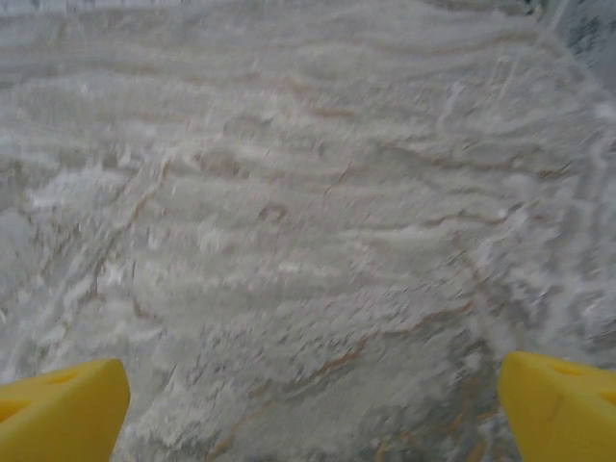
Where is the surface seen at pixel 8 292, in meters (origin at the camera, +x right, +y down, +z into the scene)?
(-0.148, 0.030, 0.183)

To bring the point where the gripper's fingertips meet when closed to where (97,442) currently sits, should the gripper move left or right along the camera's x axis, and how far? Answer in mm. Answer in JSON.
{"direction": "left", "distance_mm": 48}

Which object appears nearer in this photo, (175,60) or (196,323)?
(196,323)

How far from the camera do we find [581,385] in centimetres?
7.2

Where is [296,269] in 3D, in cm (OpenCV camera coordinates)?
(-0.6, 1.9, 18.7)

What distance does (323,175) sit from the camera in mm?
222

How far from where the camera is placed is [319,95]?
267mm

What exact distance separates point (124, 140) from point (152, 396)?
16.7 cm

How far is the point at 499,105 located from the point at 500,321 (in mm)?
162

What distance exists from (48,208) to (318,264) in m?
0.16

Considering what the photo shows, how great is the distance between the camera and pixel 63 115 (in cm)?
26.1

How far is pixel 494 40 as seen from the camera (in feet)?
1.00

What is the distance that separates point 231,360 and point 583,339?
154mm

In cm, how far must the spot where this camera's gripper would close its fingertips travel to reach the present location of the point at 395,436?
7.3

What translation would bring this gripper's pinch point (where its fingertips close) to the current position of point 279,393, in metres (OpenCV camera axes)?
(-0.013, 0.031, 0.060)

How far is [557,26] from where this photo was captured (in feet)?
1.28

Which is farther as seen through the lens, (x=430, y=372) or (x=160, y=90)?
(x=160, y=90)

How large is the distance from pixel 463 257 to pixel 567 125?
5.31 inches

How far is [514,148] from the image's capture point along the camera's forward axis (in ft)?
0.76

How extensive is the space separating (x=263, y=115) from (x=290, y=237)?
10.3 cm

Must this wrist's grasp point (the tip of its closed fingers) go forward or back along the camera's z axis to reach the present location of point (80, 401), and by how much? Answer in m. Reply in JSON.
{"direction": "back", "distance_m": 0.017}

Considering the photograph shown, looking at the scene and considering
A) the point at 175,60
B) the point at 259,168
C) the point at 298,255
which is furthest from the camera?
the point at 175,60

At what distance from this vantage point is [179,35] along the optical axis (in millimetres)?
321

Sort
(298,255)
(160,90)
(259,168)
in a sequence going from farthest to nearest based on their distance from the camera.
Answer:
1. (160,90)
2. (259,168)
3. (298,255)

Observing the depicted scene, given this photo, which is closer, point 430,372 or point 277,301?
point 430,372

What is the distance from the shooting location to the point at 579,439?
6.8 cm

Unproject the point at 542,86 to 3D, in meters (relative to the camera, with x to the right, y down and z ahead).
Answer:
(0.168, -0.105, 0.268)
